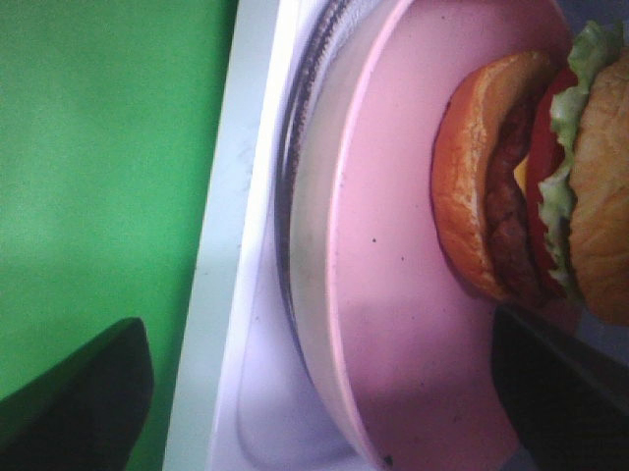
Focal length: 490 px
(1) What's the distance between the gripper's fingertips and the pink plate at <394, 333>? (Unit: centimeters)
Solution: About 9.2 cm.
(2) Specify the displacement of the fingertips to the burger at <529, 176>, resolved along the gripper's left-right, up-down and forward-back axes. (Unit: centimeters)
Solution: Right by 7.8 cm, up by 2.3 cm, forward by 6.9 cm.
